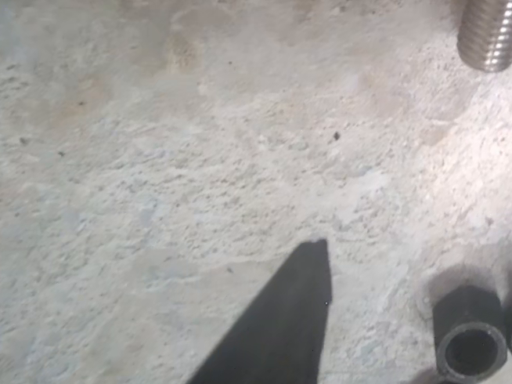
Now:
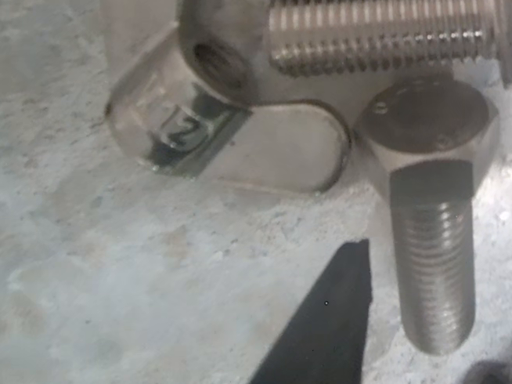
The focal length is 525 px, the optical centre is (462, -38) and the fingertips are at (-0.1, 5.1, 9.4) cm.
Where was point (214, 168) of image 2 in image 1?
out of view
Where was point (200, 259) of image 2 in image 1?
[321, 13]
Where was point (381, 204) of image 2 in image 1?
out of view
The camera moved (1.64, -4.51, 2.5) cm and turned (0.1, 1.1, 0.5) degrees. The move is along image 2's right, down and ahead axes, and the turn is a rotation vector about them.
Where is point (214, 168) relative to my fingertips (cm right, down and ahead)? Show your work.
In image 1: out of view, so can't triangulate
Depth by eye: about 9.5 cm
Right of the camera: about -4.5 cm
Down from the camera: about 3.4 cm
Offset = (right, down, depth) - fingertips = (-4.5, 3.4, 9.5) - (-0.1, 5.1, 9.4) = (-4.4, -1.7, 0.1) cm
Between the fingers? maybe
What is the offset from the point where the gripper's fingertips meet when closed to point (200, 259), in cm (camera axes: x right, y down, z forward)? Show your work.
In image 1: (321, 13)
Lens distortion: small
With the camera's turn undone = (321, 13) rotated by (-0.1, -1.1, -0.5) degrees = (311, 15)
Shift in y = 15 - 259 = -244 px
Pixels from centre = 15 - (-38) = 53 px
Depth = (focal length * move down - pixels from centre * move ahead) / shift = (525 * (-4.51) - 53 * 2.5) / (-244) = (-2367.75 - 132.5) / (-244) = -2500.25 / (-244) = 10.2 cm
Right of the camera: about -5.1 cm
Down from the camera: about 5.4 cm
Offset = (right, down, depth) - fingertips = (-5.1, 5.4, 10.2) - (-0.1, 5.1, 9.4) = (-5.0, 0.3, 0.8) cm
Between the fingers? maybe
